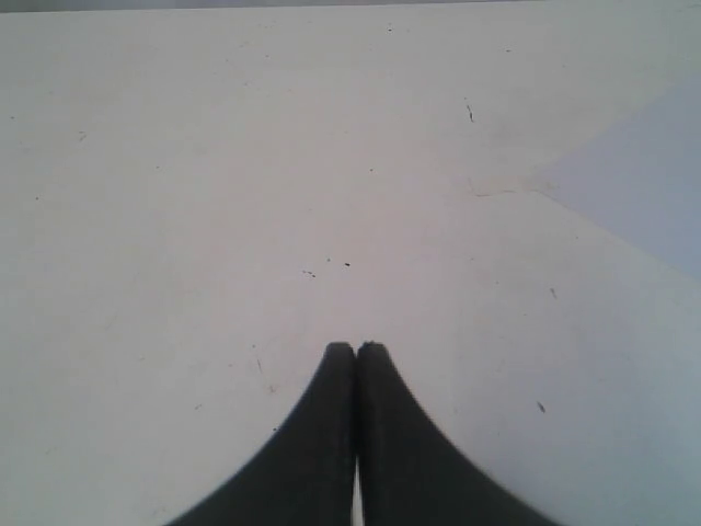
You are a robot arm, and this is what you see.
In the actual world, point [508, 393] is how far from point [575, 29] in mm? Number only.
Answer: 464
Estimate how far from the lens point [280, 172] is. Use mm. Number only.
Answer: 410
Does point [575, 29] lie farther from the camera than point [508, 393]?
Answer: yep
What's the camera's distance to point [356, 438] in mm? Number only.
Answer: 94
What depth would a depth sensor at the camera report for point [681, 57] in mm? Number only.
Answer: 527
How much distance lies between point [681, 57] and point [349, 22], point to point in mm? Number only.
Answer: 340
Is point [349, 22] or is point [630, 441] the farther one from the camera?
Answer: point [349, 22]
